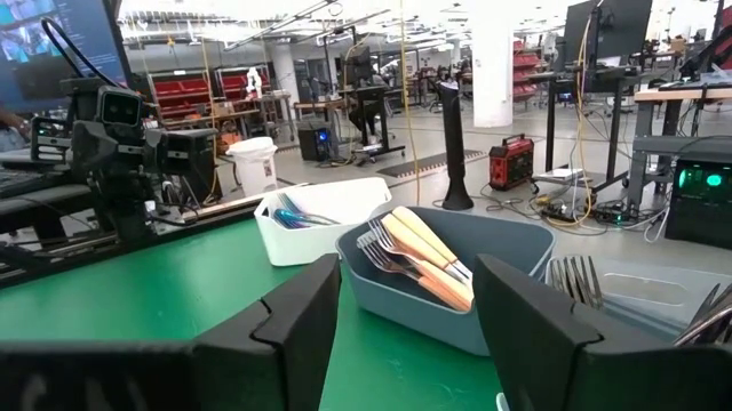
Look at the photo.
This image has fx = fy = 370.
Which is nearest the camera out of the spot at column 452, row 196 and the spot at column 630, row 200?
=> The spot at column 630, row 200.
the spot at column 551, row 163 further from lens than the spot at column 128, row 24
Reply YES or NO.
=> NO.
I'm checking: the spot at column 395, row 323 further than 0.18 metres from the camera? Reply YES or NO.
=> YES.
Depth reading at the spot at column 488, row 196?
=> 3.22 metres.
